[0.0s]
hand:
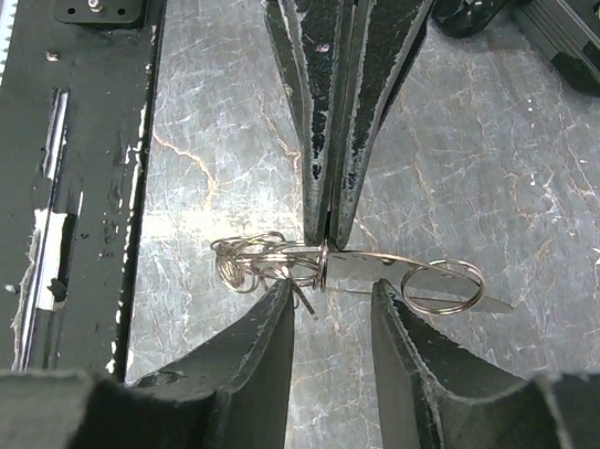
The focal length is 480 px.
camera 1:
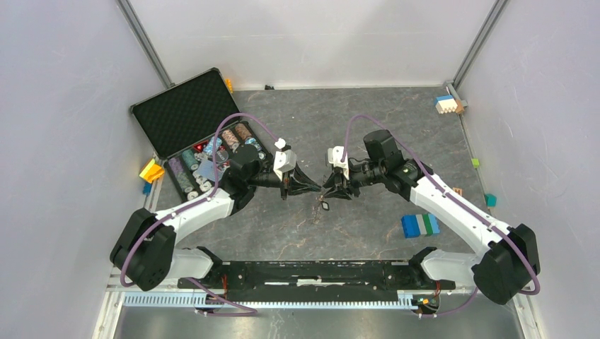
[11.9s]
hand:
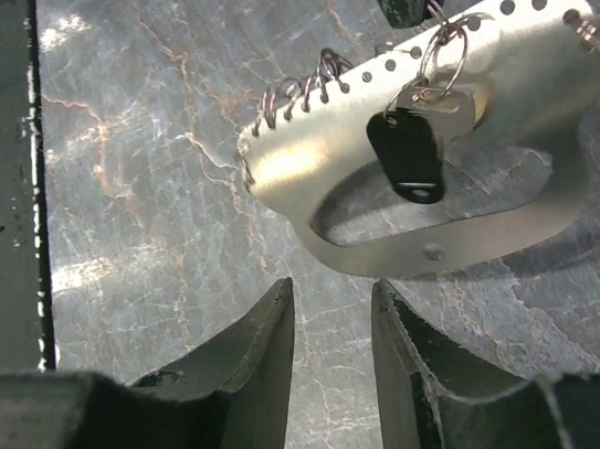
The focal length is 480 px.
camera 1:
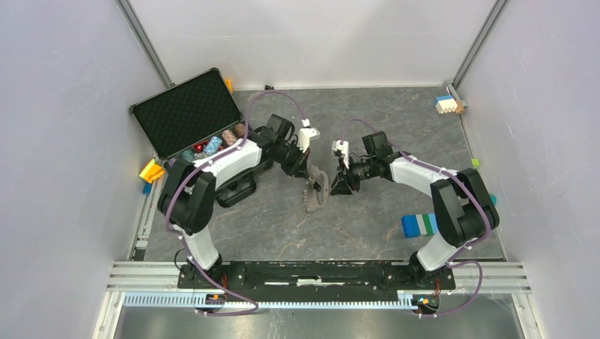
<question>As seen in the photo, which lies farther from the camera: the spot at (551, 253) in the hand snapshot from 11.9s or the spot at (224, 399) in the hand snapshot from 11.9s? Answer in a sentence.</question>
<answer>The more distant is the spot at (551, 253) in the hand snapshot from 11.9s.</answer>
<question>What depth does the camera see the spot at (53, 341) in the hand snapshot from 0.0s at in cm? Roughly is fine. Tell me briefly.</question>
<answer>Maybe 34 centimeters.</answer>
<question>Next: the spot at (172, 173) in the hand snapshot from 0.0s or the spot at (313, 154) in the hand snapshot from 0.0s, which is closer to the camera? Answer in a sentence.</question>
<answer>The spot at (313, 154) in the hand snapshot from 0.0s is closest.</answer>
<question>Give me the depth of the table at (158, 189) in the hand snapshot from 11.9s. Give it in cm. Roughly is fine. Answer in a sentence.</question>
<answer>It's 27 centimeters away.</answer>
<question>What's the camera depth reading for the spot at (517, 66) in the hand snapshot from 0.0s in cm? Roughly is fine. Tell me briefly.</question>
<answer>Close to 36 centimeters.</answer>
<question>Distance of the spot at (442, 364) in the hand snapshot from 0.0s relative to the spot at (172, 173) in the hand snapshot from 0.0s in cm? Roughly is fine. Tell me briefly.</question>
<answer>Around 31 centimeters, point to point.</answer>
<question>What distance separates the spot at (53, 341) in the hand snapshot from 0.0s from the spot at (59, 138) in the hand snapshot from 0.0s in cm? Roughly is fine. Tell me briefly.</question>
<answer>About 15 centimeters apart.</answer>
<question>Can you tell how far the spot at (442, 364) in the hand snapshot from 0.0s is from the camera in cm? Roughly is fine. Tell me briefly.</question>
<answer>Around 8 centimeters.</answer>
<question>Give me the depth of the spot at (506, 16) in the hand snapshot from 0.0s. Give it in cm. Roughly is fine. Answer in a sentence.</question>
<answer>Its depth is about 38 centimeters.</answer>
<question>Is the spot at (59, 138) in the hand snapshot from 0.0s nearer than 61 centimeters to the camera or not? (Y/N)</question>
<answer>Y</answer>
